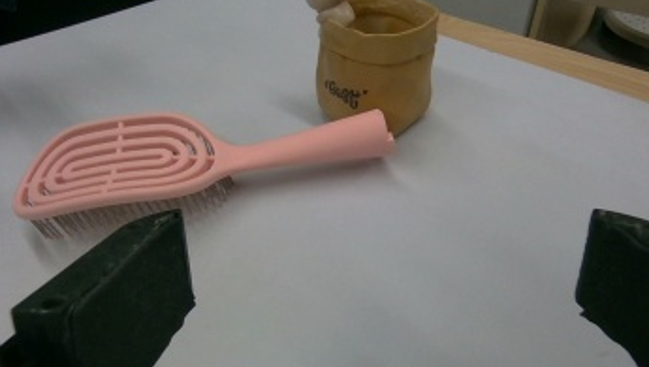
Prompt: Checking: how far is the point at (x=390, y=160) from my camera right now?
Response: The point at (x=390, y=160) is at a depth of 274 mm.

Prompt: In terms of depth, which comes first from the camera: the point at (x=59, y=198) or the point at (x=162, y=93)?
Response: Of the two, the point at (x=59, y=198) and the point at (x=162, y=93), the one nearest the camera is the point at (x=59, y=198).

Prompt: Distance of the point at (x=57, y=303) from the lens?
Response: The image puts the point at (x=57, y=303) at a depth of 62 mm.

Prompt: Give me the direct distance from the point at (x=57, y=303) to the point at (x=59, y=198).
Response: Straight-line distance, the point at (x=57, y=303) to the point at (x=59, y=198): 190 mm.

